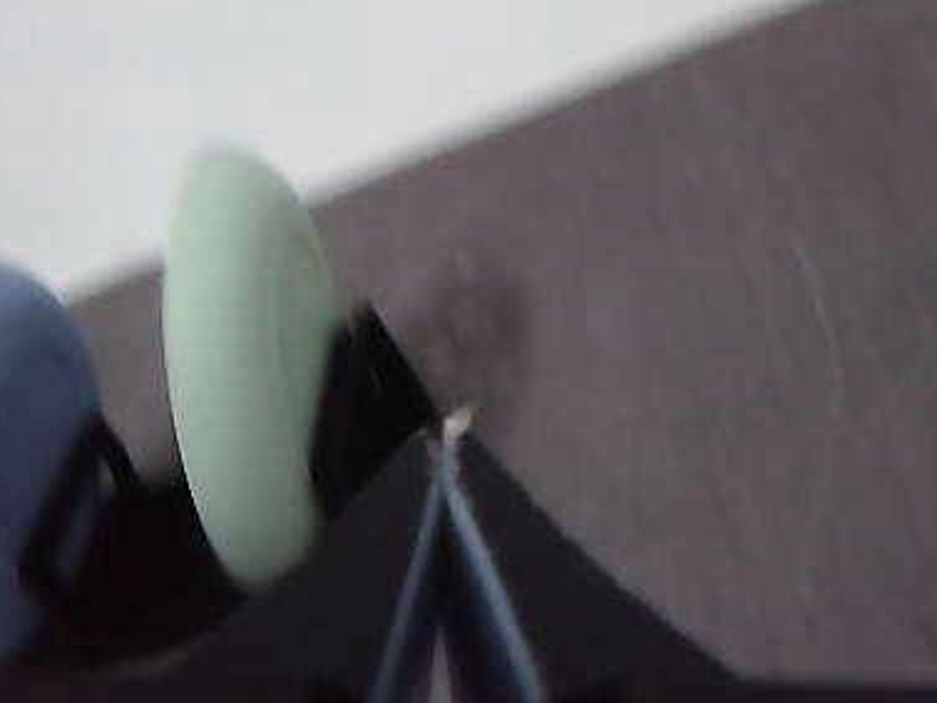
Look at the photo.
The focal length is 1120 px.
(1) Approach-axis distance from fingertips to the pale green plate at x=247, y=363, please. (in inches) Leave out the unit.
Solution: 9.9
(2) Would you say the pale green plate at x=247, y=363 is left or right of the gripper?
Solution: left
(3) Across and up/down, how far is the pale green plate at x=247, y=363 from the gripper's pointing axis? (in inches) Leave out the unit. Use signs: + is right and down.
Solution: [-2.9, 4.6]
